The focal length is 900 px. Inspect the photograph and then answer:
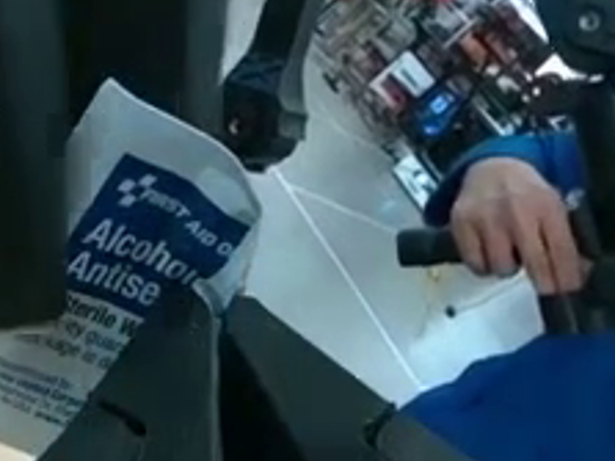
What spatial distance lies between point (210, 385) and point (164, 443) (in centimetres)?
1.4

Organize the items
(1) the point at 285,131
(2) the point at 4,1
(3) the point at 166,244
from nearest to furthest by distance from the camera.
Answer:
1. (2) the point at 4,1
2. (3) the point at 166,244
3. (1) the point at 285,131

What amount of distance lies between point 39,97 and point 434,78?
3.958 m

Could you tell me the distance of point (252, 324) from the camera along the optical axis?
0.317 ft

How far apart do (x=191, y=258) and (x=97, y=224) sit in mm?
12

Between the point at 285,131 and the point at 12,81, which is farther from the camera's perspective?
the point at 285,131

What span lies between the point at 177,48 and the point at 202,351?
0.147 ft

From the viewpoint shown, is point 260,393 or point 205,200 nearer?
point 260,393

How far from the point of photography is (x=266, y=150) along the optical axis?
724mm

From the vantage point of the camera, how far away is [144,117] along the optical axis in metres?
0.104

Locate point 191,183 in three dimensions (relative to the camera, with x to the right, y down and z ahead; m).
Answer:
(-0.014, -0.006, 0.108)

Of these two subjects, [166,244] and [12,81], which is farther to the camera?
[166,244]

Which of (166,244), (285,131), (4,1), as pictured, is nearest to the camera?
(4,1)

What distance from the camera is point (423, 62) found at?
3.952 metres

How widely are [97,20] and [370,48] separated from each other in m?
3.965

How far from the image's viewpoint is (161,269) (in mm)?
108

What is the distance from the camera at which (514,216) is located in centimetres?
56.8

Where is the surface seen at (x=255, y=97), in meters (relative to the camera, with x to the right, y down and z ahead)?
(-0.043, -0.104, 0.703)

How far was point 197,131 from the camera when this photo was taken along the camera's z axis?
0.107 meters

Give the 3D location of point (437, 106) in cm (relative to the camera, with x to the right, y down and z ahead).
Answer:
(53.6, -53.8, 398.2)

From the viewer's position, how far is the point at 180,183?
0.107 meters

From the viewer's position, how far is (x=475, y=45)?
389.7cm

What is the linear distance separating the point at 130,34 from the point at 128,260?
32 millimetres
